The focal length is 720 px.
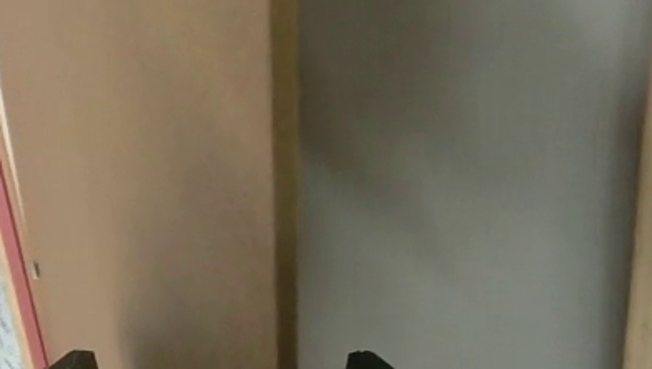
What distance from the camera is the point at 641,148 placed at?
148 millimetres

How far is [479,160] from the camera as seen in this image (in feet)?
0.57

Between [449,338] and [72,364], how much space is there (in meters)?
0.10

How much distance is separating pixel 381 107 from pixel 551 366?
0.248 ft

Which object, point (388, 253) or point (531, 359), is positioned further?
point (388, 253)

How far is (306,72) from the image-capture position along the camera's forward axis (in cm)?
20.4

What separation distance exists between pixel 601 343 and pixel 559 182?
37 mm

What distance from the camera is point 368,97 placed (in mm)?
191

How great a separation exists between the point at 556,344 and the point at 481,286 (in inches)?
0.86

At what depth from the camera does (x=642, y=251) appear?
5.98 inches

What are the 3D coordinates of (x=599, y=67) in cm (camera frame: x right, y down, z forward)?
(5.2, -2.2, 15.0)

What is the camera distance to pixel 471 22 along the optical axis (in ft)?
0.55

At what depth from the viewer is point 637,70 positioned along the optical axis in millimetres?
145

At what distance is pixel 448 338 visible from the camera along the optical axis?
7.54 inches

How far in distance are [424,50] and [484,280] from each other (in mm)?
57

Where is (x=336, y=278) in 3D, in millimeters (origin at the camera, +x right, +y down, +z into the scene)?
(3, 28, 215)

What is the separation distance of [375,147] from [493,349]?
0.197ft

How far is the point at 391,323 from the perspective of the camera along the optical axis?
0.672 ft

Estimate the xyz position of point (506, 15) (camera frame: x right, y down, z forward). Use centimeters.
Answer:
(3.7, -3.5, 16.1)
